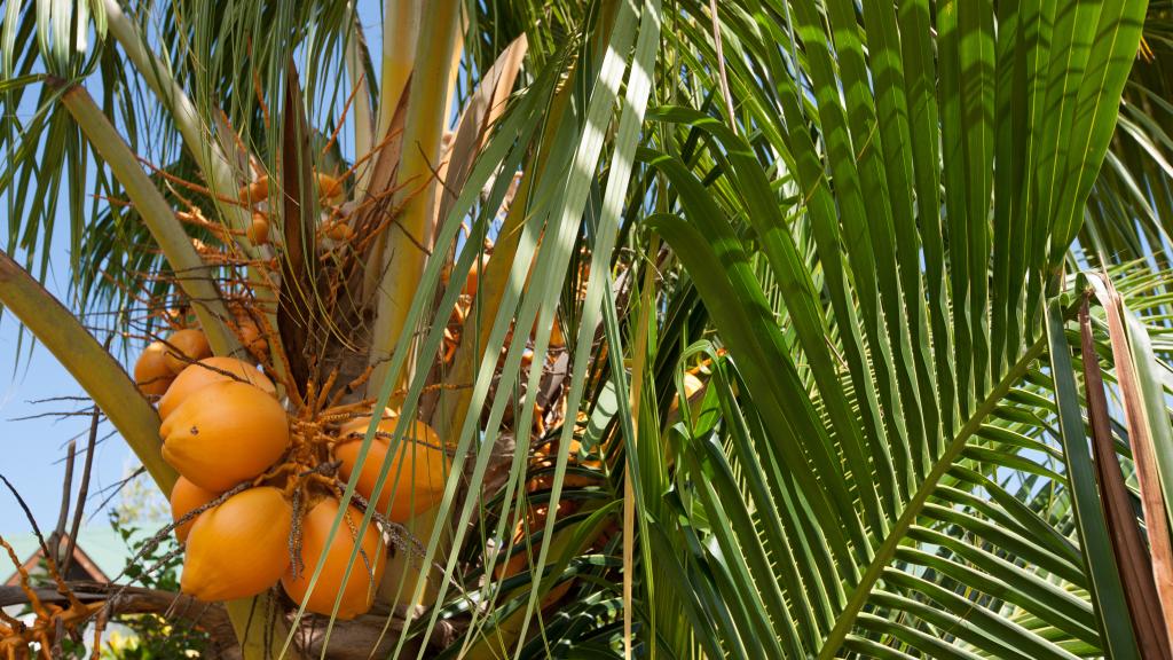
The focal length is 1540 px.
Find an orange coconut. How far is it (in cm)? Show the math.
Location: (225, 434)
Opposite edges: (163, 453), (285, 418)
Size in pixels = √((285 − 163)² + (453 − 418)²) = 127 px
Real size ≈ 20.1 cm
Distance from the camera = focal length × real size / size in pixels = 1540 × 20.1 / 127 = 243.7 cm
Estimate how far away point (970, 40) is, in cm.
203.1
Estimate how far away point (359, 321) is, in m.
2.832
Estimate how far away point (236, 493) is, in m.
2.481
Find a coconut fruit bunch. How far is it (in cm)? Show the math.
Location: (283, 486)
Opposite edges: (135, 369), (386, 548)
Size in pixels = √((386 − 135)² + (548 − 369)²) = 308 px
Real size ≈ 49.4 cm
Distance from the camera = focal length × real size / size in pixels = 1540 × 49.4 / 308 = 247.0 cm
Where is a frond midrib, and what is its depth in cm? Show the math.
Location: (922, 500)
Opposite edges: (819, 657), (1044, 335)
Size in pixels = √((1044 − 819)² + (657 − 335)²) = 393 px
Real size ≈ 56.9 cm
Distance from the camera = focal length × real size / size in pixels = 1540 × 56.9 / 393 = 223.0 cm
